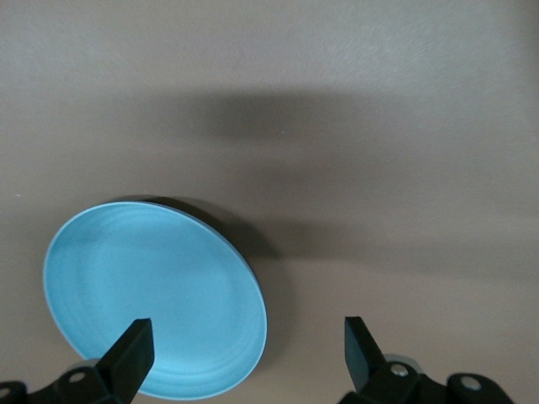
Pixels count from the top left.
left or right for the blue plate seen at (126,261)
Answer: left
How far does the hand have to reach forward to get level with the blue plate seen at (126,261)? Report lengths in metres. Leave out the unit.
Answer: 0.131
